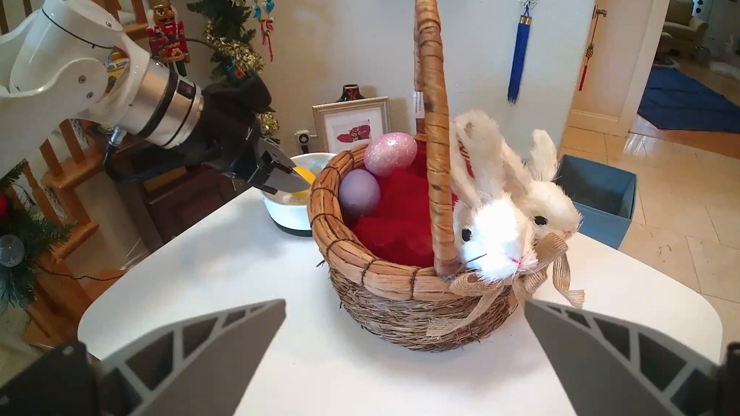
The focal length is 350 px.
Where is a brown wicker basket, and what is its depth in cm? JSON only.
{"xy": [394, 301], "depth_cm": 27.4}
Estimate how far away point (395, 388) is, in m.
0.303
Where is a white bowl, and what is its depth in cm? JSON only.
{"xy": [287, 210], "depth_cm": 43.6}
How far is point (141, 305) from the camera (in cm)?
36.4
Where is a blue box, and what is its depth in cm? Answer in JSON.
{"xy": [601, 190], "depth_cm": 155.5}
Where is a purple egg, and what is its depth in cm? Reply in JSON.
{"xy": [358, 193], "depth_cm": 33.9}
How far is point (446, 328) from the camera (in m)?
0.287
